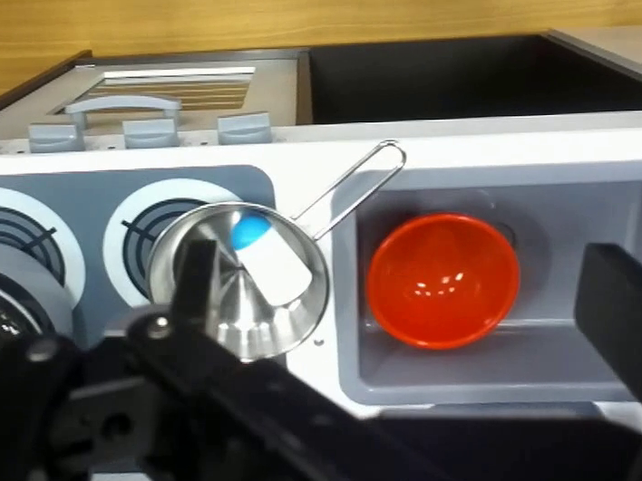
> How far should the jaws open to grab the red bowl? (in cm) Number only.
10.7
> Along the viewing direction, how far away is the red bowl? (in cm) Number only.
50.6
